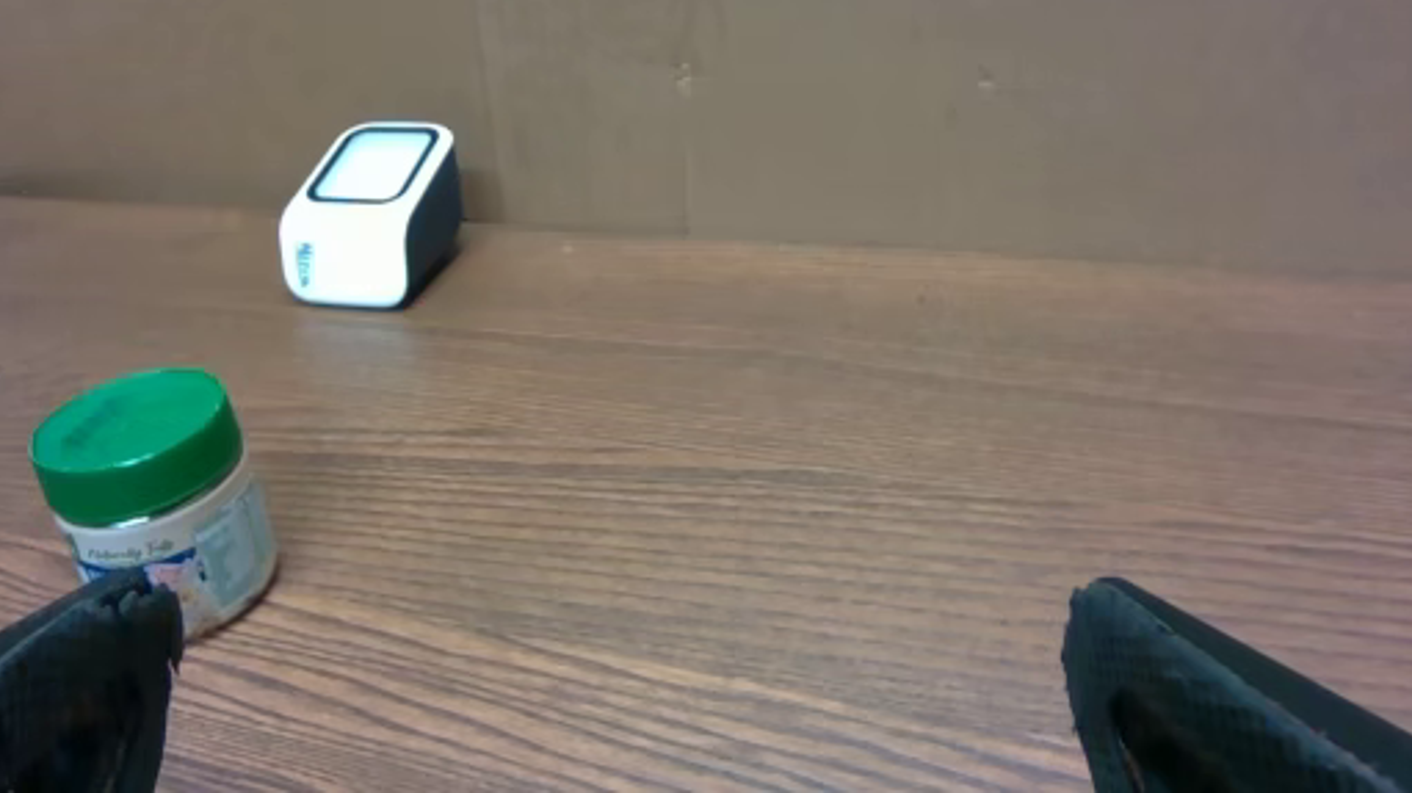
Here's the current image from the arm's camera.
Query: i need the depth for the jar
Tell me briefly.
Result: The jar sits 298 millimetres from the camera.
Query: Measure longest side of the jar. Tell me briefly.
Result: From one end to the other, the jar is roughly 100 millimetres.
